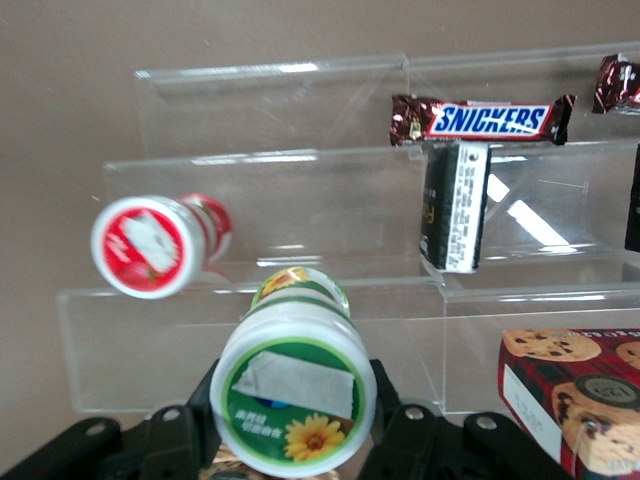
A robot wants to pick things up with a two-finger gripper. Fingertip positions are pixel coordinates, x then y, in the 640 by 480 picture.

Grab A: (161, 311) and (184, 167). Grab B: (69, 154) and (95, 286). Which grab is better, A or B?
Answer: A

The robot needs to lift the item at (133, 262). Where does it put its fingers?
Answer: [[147, 179], [190, 301]]

